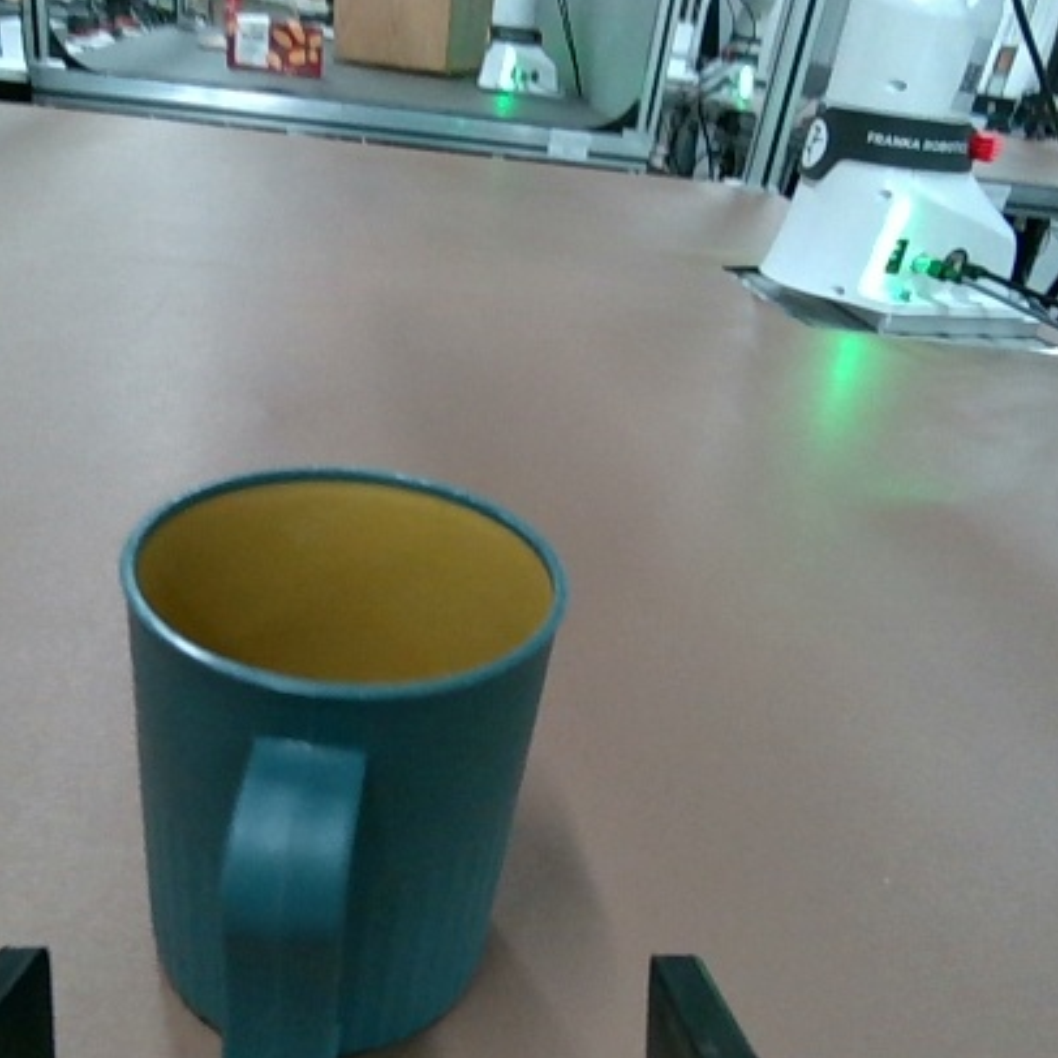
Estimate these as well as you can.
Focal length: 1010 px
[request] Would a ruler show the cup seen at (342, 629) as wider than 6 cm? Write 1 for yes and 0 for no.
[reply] 1
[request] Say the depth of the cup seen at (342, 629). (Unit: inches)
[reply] Somewhere near 9.2 in.
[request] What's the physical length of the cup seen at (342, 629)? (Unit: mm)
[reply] I'd guess 120 mm.
